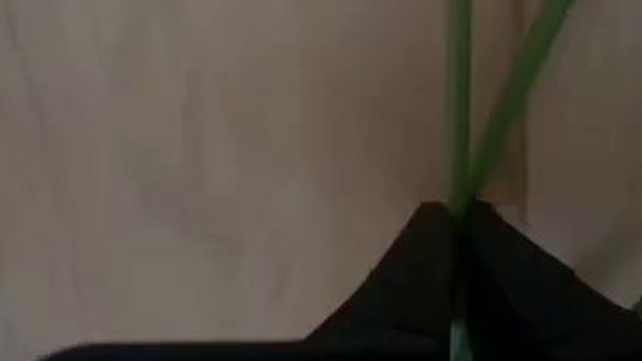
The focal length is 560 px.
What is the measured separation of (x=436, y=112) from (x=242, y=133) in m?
0.04

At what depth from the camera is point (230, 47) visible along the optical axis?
0.12 metres

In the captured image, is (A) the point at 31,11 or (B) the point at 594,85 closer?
(B) the point at 594,85

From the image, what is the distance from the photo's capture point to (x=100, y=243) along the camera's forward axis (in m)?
0.14

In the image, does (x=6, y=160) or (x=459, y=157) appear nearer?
(x=459, y=157)

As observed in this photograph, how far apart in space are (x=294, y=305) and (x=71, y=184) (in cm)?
5.9

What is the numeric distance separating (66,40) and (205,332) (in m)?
0.07

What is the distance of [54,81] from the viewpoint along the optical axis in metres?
0.13

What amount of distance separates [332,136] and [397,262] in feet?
0.15

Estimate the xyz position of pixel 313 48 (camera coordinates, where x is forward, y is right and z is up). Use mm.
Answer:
(114, -1, 27)

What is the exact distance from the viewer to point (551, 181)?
0.11 meters

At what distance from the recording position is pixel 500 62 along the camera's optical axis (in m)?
0.10

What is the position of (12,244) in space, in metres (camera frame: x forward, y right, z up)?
(0.150, -0.074, -0.015)

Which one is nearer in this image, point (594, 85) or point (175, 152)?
point (594, 85)

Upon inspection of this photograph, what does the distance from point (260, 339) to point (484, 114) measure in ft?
0.25

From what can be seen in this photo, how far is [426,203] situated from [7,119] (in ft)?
0.32

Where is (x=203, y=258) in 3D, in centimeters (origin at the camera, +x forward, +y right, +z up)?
(13.8, -2.7, -1.8)

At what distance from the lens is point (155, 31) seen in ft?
0.40

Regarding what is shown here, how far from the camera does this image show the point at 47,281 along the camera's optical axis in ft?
0.50

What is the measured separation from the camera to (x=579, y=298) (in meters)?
0.07

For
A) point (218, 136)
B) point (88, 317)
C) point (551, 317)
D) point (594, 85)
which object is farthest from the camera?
point (88, 317)

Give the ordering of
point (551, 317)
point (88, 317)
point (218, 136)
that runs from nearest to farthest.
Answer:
point (551, 317) → point (218, 136) → point (88, 317)

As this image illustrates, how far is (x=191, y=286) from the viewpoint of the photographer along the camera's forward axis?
14.2 cm
